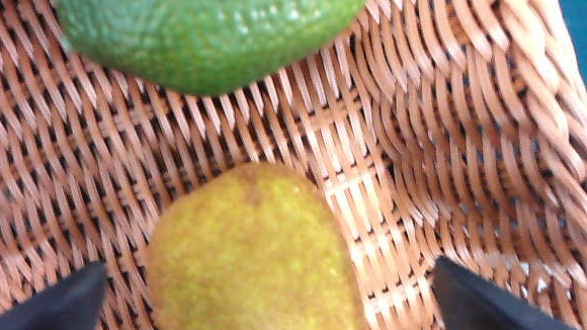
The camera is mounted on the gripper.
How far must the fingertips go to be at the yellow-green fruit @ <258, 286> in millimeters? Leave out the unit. 11
